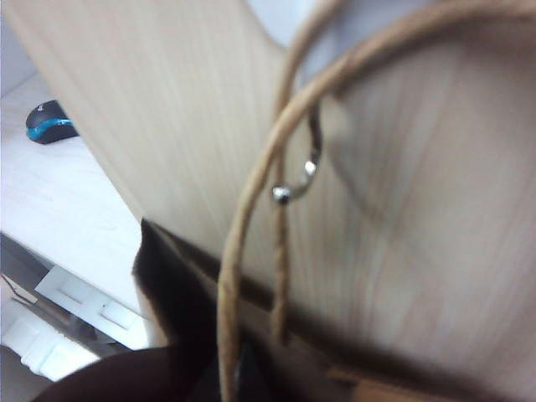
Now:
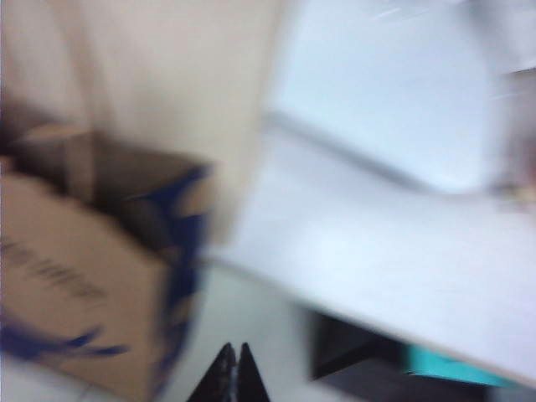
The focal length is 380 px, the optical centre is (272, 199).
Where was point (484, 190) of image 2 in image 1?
out of view
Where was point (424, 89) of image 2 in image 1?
out of view
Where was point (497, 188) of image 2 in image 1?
out of view
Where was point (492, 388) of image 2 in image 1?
out of view
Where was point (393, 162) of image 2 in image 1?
out of view
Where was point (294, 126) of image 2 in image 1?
out of view
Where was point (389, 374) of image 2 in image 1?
out of view
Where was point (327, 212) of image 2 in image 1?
out of view
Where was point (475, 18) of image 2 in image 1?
out of view
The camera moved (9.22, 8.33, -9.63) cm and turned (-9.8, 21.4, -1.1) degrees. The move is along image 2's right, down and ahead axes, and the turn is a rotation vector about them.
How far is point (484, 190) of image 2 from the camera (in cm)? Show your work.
In image 1: out of view, so can't triangulate
Depth by eye ~ 45.0 cm
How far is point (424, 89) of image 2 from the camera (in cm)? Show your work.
In image 1: out of view, so can't triangulate
Depth by eye ~ 43.2 cm
